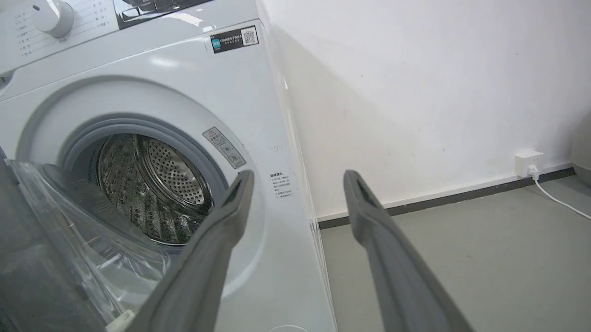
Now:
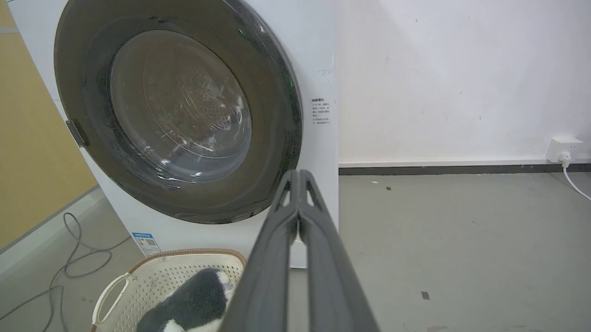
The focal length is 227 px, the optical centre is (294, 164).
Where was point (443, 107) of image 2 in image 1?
[407, 146]
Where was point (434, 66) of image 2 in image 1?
[389, 111]
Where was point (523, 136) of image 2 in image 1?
[488, 159]
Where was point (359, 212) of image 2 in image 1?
[350, 266]
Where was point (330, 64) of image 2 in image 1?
[281, 141]
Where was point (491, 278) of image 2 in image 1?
[498, 317]
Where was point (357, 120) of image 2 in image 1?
[329, 170]
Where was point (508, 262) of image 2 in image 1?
[510, 294]
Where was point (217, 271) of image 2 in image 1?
out of view
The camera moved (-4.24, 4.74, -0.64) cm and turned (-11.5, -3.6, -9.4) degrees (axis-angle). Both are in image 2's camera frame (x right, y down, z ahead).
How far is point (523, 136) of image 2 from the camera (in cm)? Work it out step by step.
Match in image 1: (488, 159)
Lens distortion: too large to triangulate
Depth ≈ 85.5 cm
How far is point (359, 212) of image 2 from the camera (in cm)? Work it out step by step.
Match in image 1: (350, 266)
Lens distortion: small
Without the rotation = (350, 266) rotated by (11.5, 3.6, 9.4) degrees = (348, 225)
Shift in y = 225 − 212 = 13 px
Pixels from centre = 225 − 164 = 61 px
Depth = (focal length × move down − pixels from centre × move ahead) / shift = (227 × 4.74 − 61 × (-0.64)) / 13 = (1075.98 − (-39.04)) / 13 = 1115.02 / 13 = 85.8 cm
